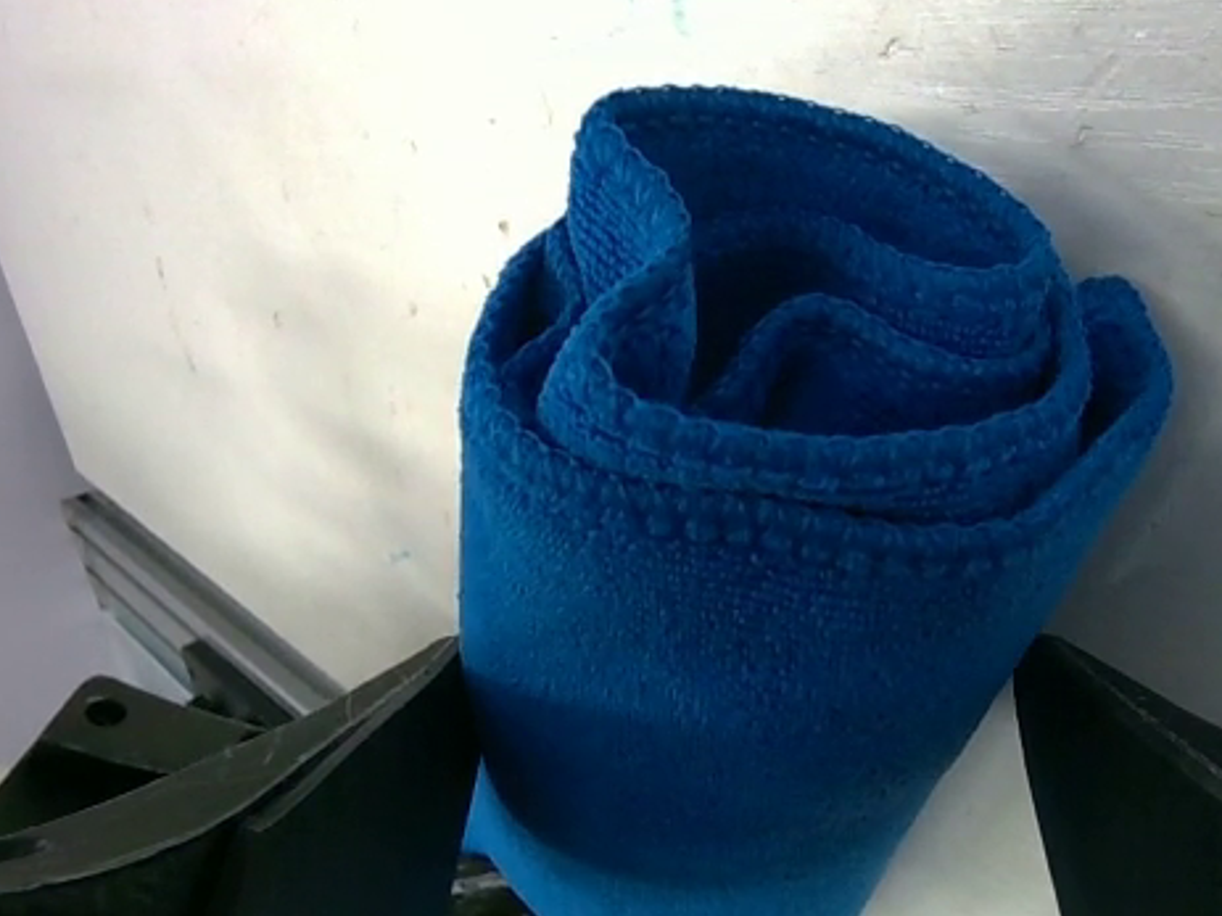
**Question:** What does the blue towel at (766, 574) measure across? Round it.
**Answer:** 6cm

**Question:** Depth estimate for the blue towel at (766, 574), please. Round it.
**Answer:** 9cm

